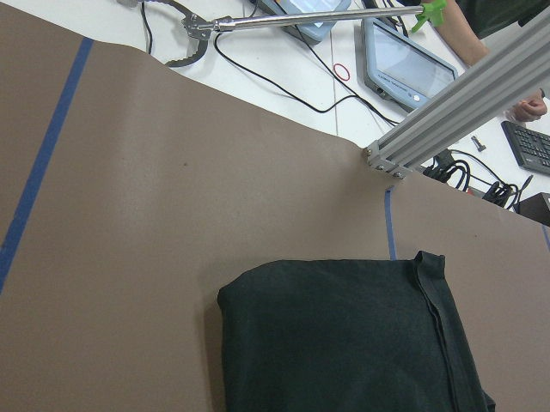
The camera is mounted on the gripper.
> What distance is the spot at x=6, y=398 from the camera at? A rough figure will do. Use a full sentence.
From the viewpoint of this photo, the spot at x=6, y=398 is 10 inches away.
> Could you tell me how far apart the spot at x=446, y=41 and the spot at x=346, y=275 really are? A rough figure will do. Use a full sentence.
The direct distance between the spot at x=446, y=41 and the spot at x=346, y=275 works out to 39 inches.
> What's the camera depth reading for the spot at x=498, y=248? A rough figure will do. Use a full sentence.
The distance from the camera to the spot at x=498, y=248 is 25 inches.
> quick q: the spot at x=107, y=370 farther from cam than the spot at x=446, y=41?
no
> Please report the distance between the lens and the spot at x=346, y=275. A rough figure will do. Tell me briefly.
The camera depth at the spot at x=346, y=275 is 18 inches.
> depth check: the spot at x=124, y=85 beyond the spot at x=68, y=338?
yes
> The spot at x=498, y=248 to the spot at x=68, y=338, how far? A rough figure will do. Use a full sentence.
The 3D distance between the spot at x=498, y=248 and the spot at x=68, y=338 comes to 24 inches.
